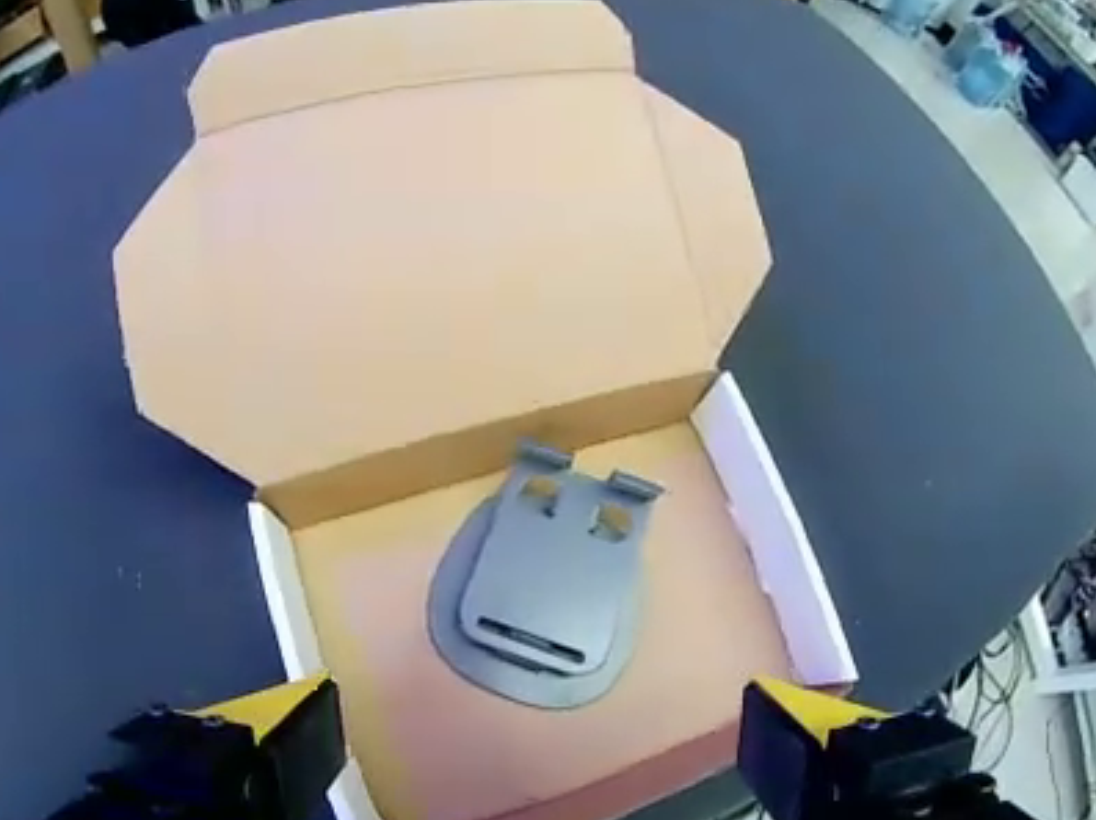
**For the box @ (771, 556) and the lid @ (426, 244), which is farther from the camera?**
The box.

